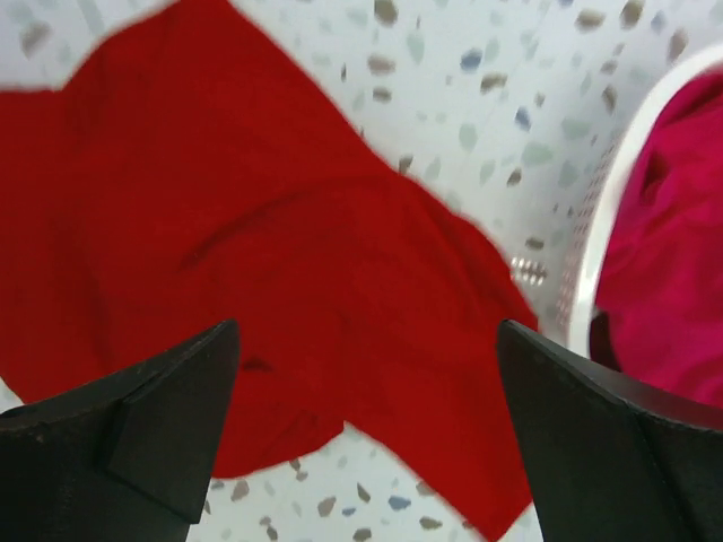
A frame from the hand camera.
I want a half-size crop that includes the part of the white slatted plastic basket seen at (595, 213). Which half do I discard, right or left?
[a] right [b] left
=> b
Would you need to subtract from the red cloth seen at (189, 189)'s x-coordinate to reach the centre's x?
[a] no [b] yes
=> a
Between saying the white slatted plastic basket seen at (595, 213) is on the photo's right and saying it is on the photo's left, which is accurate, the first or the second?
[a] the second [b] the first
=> b
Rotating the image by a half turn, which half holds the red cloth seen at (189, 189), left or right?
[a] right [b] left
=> a
